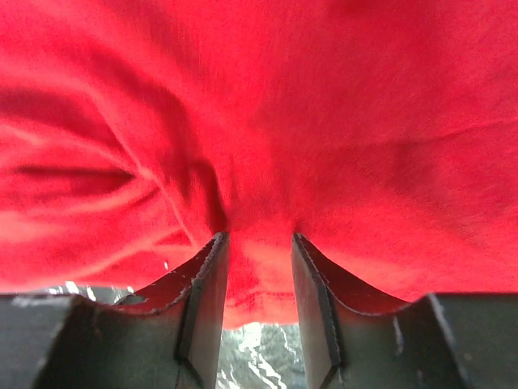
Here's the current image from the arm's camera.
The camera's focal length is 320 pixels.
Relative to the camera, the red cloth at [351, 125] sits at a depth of 12.0 cm.
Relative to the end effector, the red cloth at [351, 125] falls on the right.
